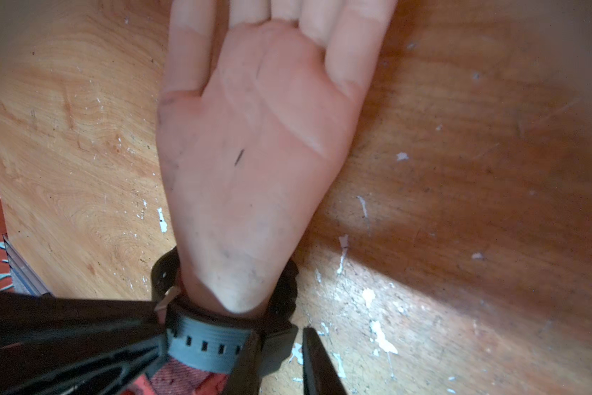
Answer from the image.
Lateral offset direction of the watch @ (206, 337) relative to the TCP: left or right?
Left.

